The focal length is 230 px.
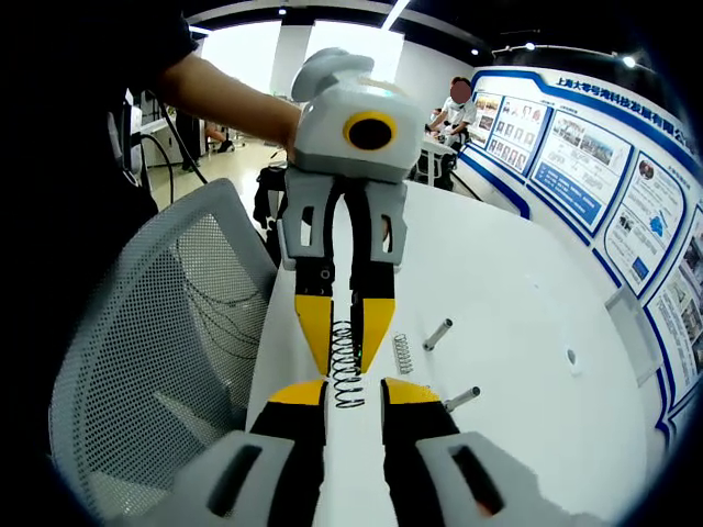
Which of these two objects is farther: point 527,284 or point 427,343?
point 527,284

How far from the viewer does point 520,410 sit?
8.99 inches

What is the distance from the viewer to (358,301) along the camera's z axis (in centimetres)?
14.0

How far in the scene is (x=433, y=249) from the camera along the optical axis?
1.537 ft

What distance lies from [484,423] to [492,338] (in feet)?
0.482

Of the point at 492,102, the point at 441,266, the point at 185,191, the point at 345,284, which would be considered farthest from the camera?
the point at 492,102

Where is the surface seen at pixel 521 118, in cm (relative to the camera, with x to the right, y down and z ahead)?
(225.9, -210.2, 202.0)

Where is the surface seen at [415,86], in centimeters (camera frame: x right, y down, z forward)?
(111.1, -343.8, 316.8)

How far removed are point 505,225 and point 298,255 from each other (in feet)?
2.739

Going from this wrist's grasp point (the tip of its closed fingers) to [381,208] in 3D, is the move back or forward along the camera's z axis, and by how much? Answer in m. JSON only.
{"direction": "forward", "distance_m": 0.022}

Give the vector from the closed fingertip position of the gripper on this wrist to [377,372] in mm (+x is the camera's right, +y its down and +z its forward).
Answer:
(21, 57, 128)

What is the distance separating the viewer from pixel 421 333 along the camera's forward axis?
308 mm

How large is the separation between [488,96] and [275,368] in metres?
4.596

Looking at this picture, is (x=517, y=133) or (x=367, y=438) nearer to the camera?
(x=367, y=438)

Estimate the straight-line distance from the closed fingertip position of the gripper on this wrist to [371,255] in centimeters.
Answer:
7.3

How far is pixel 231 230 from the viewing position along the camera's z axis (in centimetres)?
26.6

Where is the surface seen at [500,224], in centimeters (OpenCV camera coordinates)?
(51.0, -16.7, 69.3)

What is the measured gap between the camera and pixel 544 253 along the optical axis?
64.5 cm

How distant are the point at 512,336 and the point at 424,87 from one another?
466.7 cm

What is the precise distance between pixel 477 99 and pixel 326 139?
4.778m

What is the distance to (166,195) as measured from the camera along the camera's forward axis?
5.924ft

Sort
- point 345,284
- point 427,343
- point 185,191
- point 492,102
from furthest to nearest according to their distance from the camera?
point 492,102
point 185,191
point 345,284
point 427,343

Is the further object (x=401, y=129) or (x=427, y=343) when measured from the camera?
(x=427, y=343)

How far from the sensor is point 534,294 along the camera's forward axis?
43.8cm

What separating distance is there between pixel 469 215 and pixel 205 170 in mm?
3080

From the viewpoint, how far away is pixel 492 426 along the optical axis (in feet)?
0.695

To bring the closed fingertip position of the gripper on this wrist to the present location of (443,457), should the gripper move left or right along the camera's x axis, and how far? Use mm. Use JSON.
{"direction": "right", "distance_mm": 19}
